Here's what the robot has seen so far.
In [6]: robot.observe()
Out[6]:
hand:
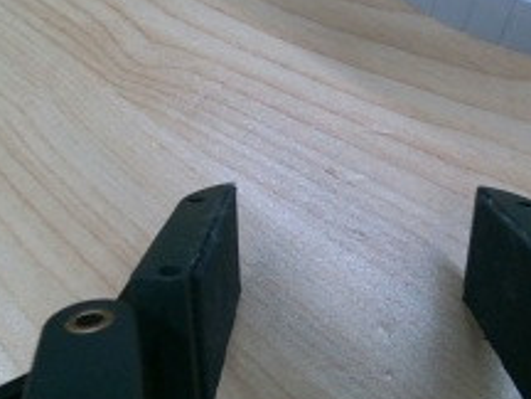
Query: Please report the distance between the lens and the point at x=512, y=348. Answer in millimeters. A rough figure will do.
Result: about 77 millimeters
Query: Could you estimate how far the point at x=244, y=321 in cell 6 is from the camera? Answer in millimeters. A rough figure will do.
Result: about 106 millimeters
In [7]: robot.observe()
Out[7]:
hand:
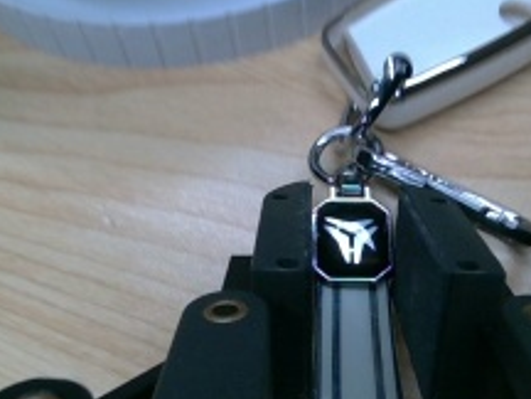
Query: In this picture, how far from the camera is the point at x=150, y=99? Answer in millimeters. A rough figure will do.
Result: about 150 millimeters
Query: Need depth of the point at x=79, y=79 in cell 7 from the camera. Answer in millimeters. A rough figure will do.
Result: about 156 millimeters
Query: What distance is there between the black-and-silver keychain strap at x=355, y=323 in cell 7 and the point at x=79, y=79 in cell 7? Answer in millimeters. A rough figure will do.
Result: about 110 millimeters
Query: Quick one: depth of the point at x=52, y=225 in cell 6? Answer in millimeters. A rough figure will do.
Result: about 120 millimeters
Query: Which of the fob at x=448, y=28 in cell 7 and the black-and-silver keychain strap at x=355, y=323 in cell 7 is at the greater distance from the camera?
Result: the fob
